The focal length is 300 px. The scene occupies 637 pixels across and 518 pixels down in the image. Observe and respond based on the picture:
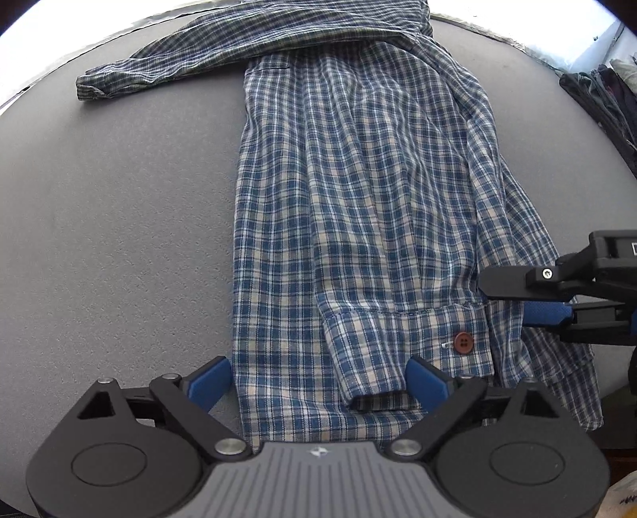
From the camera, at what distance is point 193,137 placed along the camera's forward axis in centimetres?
18.1

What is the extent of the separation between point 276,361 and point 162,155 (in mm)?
160

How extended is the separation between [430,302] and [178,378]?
13.6 centimetres

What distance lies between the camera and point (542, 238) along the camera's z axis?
17.8 cm

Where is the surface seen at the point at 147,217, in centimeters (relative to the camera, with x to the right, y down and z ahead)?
(-10.4, -4.5, 15.6)

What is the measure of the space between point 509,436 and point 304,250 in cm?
13.2

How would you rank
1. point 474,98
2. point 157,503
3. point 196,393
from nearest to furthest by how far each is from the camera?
point 157,503, point 196,393, point 474,98

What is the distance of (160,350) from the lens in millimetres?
132

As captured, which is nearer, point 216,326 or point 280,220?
point 216,326

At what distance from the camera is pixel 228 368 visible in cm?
12.8

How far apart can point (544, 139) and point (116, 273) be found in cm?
42.3

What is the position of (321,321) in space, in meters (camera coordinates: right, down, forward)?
(0.002, 0.016, 0.153)

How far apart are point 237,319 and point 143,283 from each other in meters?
0.059

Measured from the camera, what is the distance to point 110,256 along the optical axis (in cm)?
14.6

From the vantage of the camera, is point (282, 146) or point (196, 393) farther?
point (282, 146)

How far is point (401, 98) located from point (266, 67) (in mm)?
128

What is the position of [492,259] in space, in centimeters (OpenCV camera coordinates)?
(11.2, -2.0, 16.7)

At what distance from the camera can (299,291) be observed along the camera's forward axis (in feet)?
0.515

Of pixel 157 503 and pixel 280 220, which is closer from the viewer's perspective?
pixel 157 503

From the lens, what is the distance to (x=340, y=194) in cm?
17.2

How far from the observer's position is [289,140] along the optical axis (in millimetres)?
183

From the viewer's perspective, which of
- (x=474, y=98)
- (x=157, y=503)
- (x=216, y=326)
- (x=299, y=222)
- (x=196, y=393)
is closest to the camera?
(x=157, y=503)

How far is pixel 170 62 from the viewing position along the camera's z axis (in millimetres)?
225
